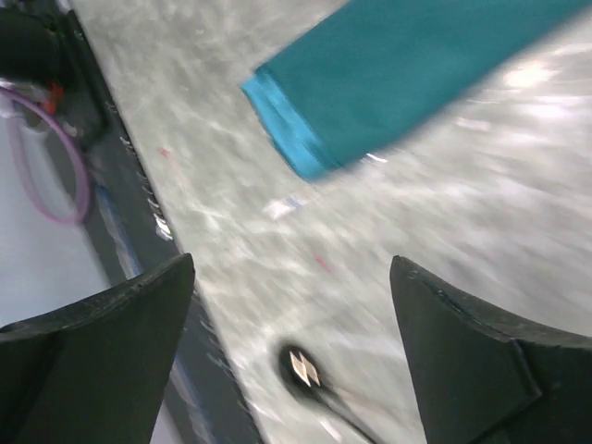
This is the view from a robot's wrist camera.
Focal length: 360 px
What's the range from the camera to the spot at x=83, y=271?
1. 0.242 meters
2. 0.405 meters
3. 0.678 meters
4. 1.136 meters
2
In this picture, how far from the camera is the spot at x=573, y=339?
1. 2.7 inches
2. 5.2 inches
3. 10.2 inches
1
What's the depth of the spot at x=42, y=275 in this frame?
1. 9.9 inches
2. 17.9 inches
2
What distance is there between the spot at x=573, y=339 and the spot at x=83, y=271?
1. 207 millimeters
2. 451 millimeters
2
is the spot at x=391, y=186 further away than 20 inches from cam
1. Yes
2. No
2
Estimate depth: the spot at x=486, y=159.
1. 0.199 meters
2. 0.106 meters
1
